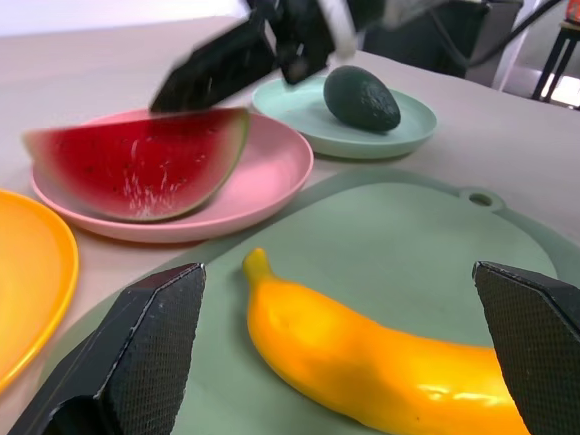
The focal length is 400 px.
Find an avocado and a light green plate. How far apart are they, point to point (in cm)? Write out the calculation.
Avocado: at (362, 97), depth ≈ 39.5 cm
Light green plate: at (405, 125), depth ≈ 42.4 cm
Gap across the image ≈ 5.4 cm
Depth gap = 42.4 - 39.5 = 2.9 cm
Distance = sqrt(gap across the image^2 + depth gap^2) = sqrt(5.4^2 + 2.9^2) = 6.1 cm
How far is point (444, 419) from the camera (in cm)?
14.4
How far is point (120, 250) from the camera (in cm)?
23.6
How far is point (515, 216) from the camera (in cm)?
31.0
